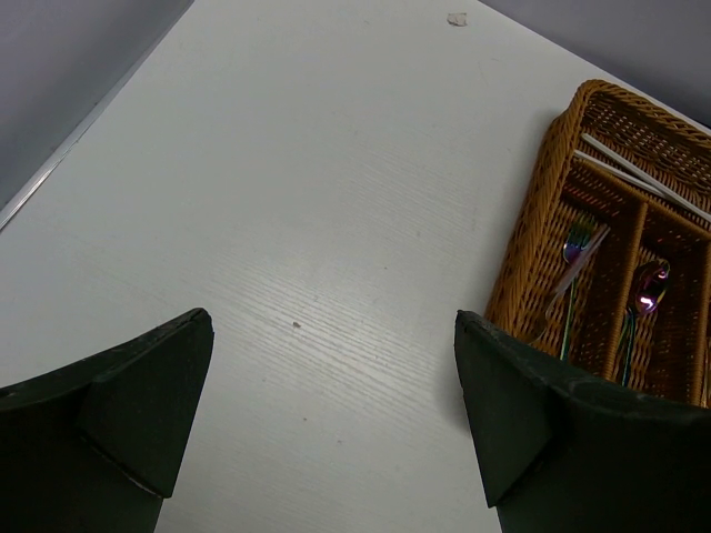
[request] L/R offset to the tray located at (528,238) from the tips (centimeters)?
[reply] 17.1 cm right
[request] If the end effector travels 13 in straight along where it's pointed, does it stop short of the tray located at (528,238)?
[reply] Nope
